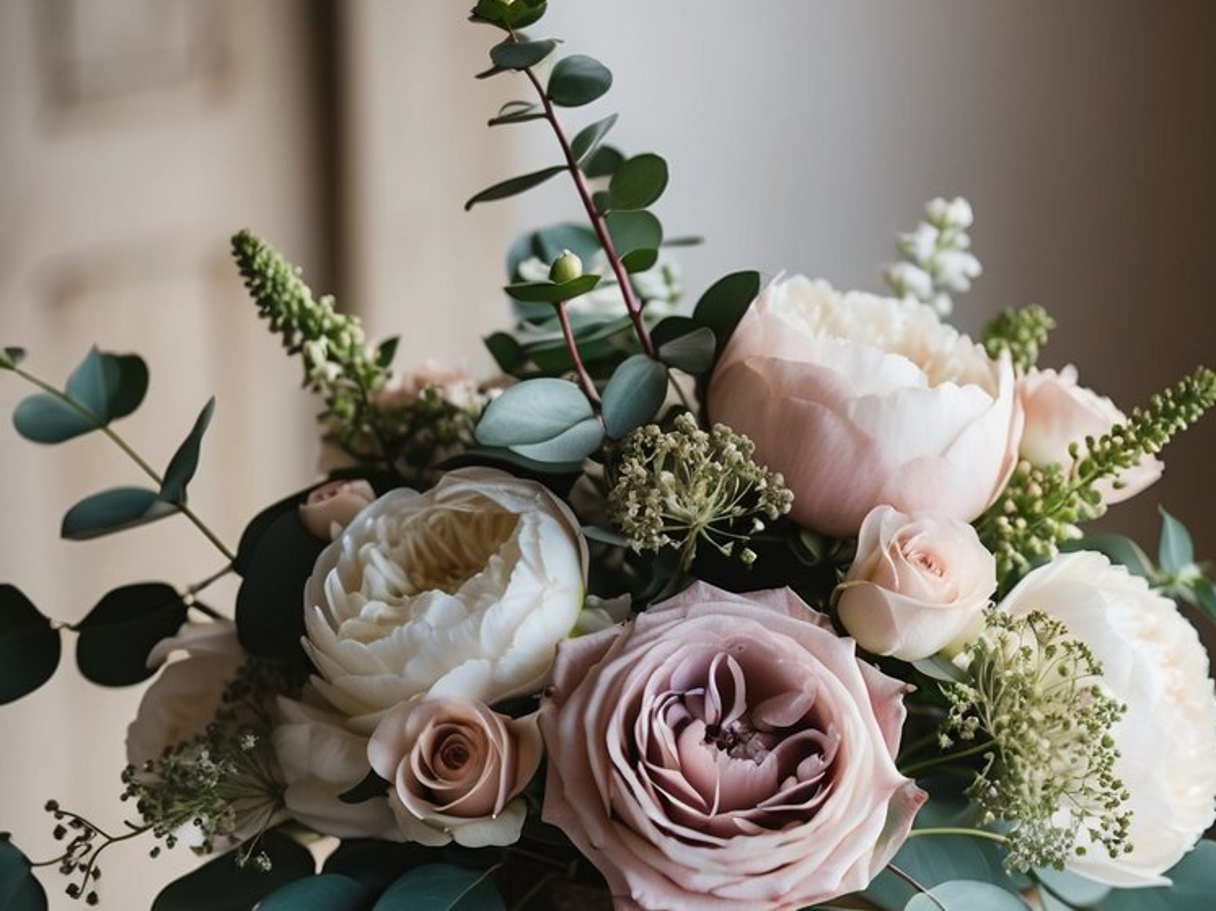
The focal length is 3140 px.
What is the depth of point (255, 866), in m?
0.866
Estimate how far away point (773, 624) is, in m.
0.797
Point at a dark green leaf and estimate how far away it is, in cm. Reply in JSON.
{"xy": [224, 898], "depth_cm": 88.2}
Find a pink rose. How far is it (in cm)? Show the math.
Pixel: (726, 768)
Endpoints: (548, 691), (900, 838)
Span in the image = √((900 − 548)² + (838 − 691)²) = 381 px
Actual span ≈ 9.5 cm
Depth = focal length × actual span / span in the image = 3140 × 9.5 / 381 = 78.3 cm
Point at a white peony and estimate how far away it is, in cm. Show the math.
Pixel: (1149, 704)
Endpoints: (1091, 550), (1182, 854)
Span in the image = √((1182 − 1091)² + (854 − 550)²) = 317 px
Actual span ≈ 8.5 cm
Depth = focal length × actual span / span in the image = 3140 × 8.5 / 317 = 84.2 cm
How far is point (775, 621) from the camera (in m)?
0.797
